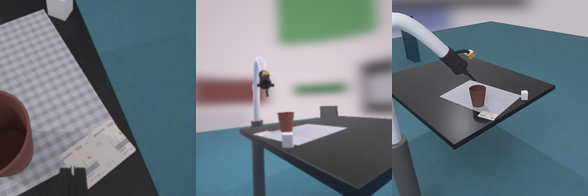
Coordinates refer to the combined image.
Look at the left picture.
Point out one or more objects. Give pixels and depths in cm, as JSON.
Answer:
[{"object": "block", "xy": [59, 1], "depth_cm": 34.7}, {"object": "card", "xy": [99, 152], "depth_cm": 28.7}]

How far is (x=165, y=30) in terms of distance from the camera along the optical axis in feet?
3.957

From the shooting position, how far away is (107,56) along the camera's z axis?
3.610 ft

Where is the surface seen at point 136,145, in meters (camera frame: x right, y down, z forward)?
(0.051, 0.064, 0.298)

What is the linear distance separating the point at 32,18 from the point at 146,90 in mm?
752

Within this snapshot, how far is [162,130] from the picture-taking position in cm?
96.1

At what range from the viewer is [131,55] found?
3.666 ft

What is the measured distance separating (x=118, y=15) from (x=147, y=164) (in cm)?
80.1

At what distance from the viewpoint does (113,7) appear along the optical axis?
49.15 inches

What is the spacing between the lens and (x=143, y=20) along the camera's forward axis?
1227 millimetres

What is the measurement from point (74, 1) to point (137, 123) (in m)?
0.667

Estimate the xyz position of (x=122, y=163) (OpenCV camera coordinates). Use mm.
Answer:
(31, 84, 286)

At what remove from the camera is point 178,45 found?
1.171m

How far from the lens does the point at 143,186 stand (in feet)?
0.906
